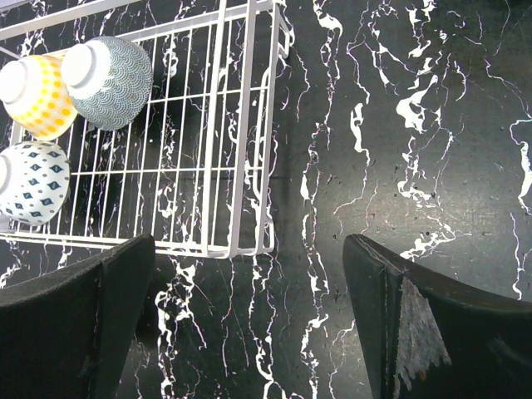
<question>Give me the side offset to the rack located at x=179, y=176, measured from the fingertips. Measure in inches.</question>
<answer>3.9 in left.</answer>
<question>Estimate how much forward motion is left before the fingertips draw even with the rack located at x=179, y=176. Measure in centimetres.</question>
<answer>21.0 cm.</answer>
